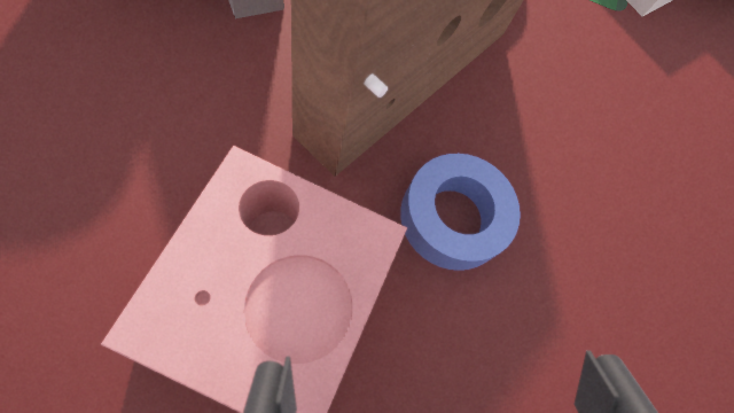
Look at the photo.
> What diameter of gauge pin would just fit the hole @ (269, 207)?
25 mm.
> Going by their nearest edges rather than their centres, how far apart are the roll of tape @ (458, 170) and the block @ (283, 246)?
12 mm.
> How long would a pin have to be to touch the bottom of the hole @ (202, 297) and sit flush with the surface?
3 mm.
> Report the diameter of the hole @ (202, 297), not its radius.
6 mm.
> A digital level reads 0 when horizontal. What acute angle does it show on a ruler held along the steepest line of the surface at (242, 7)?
90 degrees.
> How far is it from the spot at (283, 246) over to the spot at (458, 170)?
103 mm.
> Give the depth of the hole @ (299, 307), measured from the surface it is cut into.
3 mm.
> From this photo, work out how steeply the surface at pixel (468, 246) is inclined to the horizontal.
0 degrees.
